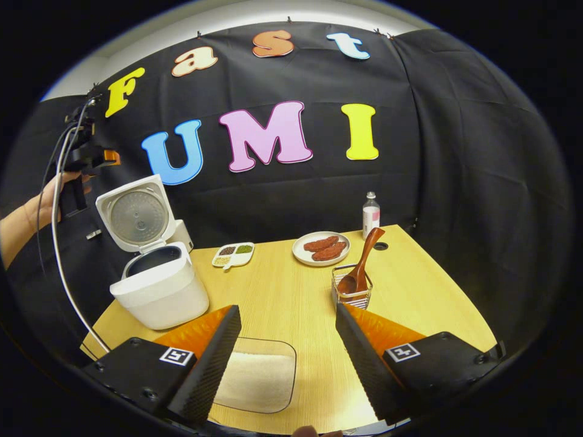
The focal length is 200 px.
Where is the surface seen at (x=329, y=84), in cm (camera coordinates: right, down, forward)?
(17.3, -67.3, 64.7)

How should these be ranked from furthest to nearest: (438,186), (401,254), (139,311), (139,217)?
(438,186) → (401,254) → (139,217) → (139,311)

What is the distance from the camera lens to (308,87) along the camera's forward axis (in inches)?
25.51

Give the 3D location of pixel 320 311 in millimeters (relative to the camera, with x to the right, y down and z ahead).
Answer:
(71, 250, 411)

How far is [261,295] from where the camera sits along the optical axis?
49.3 centimetres

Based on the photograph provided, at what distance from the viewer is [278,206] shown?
0.851 meters

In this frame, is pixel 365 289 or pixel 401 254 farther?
pixel 401 254

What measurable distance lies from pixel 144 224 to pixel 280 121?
0.672 metres

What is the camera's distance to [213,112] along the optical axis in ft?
2.134

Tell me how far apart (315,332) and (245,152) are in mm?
751

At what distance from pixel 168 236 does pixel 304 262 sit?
1.509ft

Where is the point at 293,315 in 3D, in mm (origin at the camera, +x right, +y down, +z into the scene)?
(5, 262, 411)

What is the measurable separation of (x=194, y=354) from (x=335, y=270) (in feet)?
1.379

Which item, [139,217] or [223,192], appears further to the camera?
[223,192]

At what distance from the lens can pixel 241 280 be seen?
0.569m

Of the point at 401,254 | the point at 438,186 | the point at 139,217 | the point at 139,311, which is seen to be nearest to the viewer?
the point at 139,311

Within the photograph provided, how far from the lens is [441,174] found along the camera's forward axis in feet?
2.391

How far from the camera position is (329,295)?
457 millimetres

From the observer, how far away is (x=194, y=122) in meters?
0.653

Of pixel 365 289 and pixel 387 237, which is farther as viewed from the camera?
pixel 387 237

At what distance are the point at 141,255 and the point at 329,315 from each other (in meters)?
0.581

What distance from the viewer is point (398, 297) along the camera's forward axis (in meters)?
0.398

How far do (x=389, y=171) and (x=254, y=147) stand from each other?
0.641 metres
